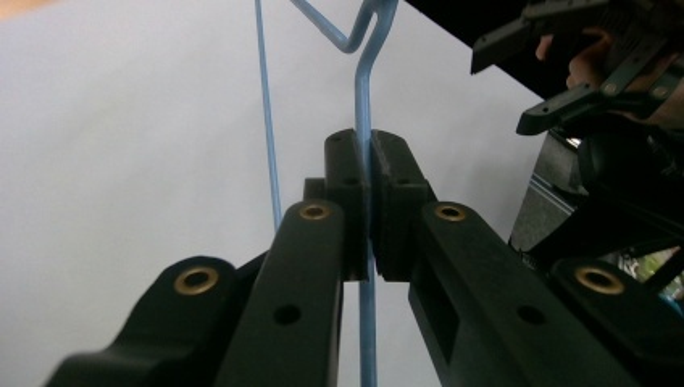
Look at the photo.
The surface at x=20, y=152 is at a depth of 0.257m.
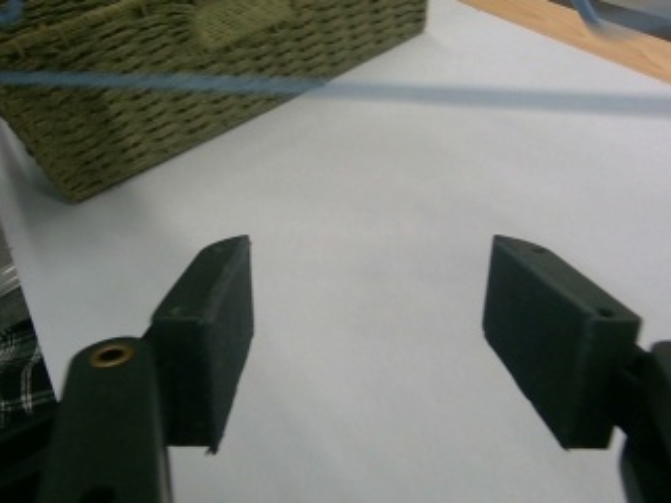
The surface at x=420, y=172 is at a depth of 0.341m.
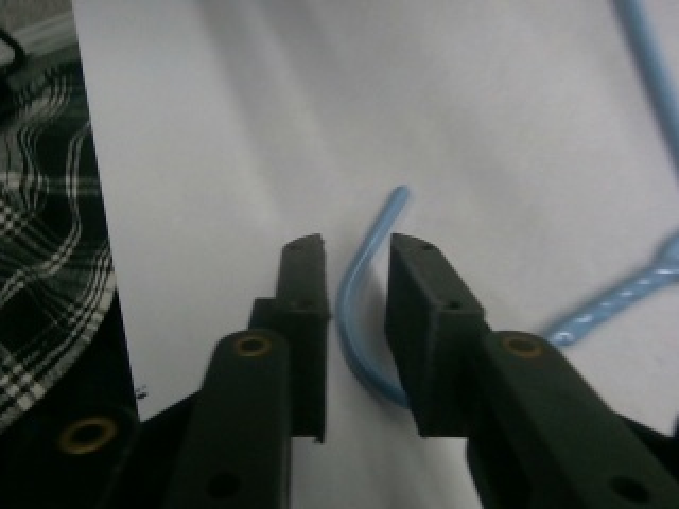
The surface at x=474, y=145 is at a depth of 0.137m.
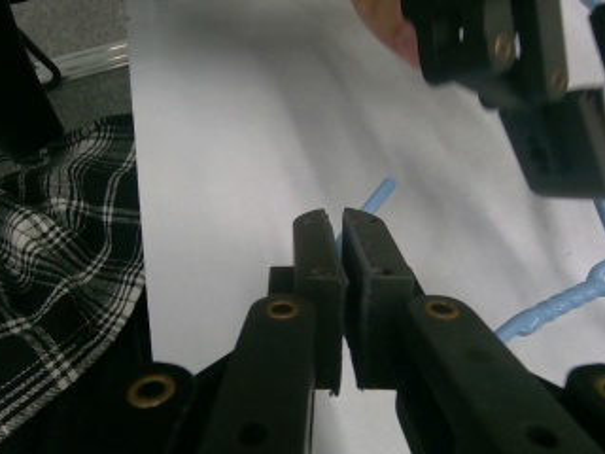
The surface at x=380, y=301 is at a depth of 0.074m.
